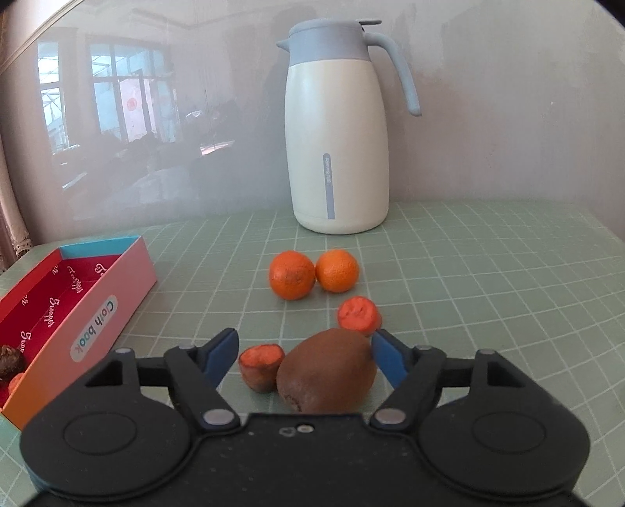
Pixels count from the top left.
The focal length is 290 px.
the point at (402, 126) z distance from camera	15.1 inches
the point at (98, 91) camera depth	14.2 inches
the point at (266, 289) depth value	10.7 inches
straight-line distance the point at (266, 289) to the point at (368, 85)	9.7 inches
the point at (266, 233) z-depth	14.9 inches
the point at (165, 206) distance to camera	18.7 inches
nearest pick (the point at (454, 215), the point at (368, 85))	the point at (368, 85)
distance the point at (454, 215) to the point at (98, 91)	25.4 inches
